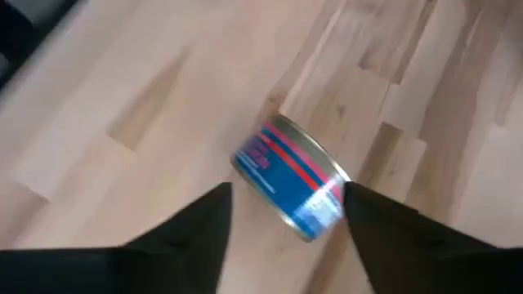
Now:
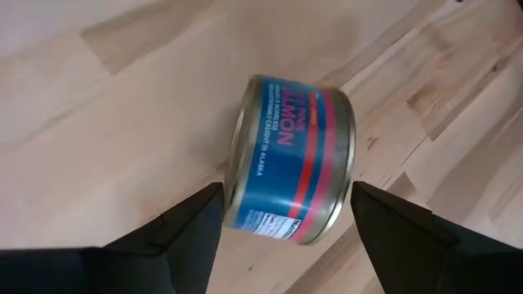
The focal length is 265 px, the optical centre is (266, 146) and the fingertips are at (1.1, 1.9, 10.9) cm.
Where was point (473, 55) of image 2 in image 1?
[403, 0]
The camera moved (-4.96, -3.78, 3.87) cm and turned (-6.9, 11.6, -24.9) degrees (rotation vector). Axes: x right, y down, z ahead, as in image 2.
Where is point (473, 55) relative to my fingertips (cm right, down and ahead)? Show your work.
Match in image 1: (403, 0)
Lens distortion: small
Corrected for the turn = (403, 0) rotated by (6.9, -11.6, 24.9) degrees = (399, 33)
Parallax in x = 399 - 473 = -74 px
Pixels from centre = 399 - 266 = 133 px
Depth = (focal length × move right - pixels from centre × move ahead) / parallax = (265 × (-4.96) - 133 × 3.87) / (-74) = (-1314.4 - 514.71) / (-74) = -1829.11 / (-74) = 24.7 cm
Right of the camera ≈ 19.5 cm
Down from the camera ≈ -8.5 cm
From the fingertips = (right, down, depth) - fingertips = (19.5, -8.5, 24.7) - (1.1, 1.9, 10.9) = (18.4, -10.4, 13.8) cm
Between the fingers? no
